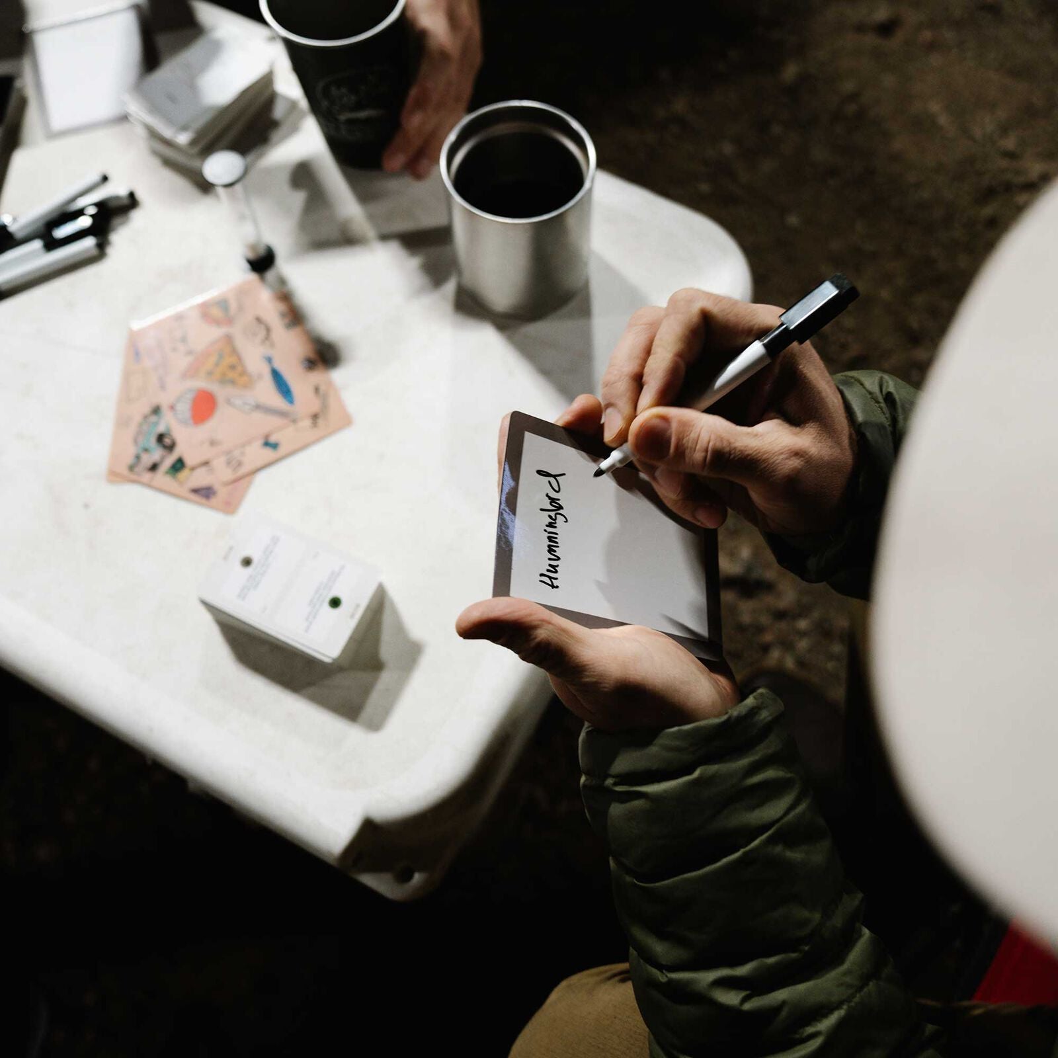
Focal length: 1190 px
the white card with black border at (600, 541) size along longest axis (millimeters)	136
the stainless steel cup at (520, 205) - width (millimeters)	75
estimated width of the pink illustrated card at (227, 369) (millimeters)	98
